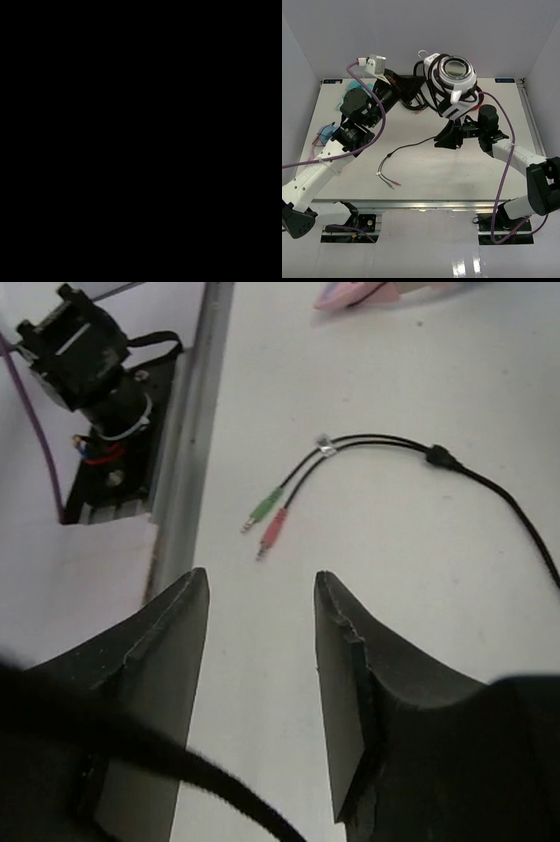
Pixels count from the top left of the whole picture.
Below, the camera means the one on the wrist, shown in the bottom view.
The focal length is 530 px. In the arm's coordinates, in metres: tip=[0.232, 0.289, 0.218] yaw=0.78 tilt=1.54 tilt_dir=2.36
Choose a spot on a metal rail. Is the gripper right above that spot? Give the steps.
Metal rail: at (190, 451)
Going straight down, the gripper lands at: (388, 756)
Offset right in the picture ≈ -0.164 m
Offset up in the picture ≈ 0.300 m
Picture right, in the arm's axes = (cos(yaw), sin(yaw)) = (cos(0.78), sin(0.78)) = (0.711, 0.703)
Picture up, in the arm's axes = (-sin(yaw), cos(yaw)) = (-0.703, 0.711)
Move = offset right · picture right + offset up · picture up = -0.164 · (0.711, 0.703) + 0.300 · (-0.703, 0.711) = (-0.328, 0.098) m
Goal = tip + move = (0.232, 0.289) + (-0.328, 0.098) = (-0.096, 0.387) m
Length of the move = √((-0.328)² + 0.098²) = 0.342 m
Lined up (within 0.02 m)? 0.342 ≥ 0.02, so no
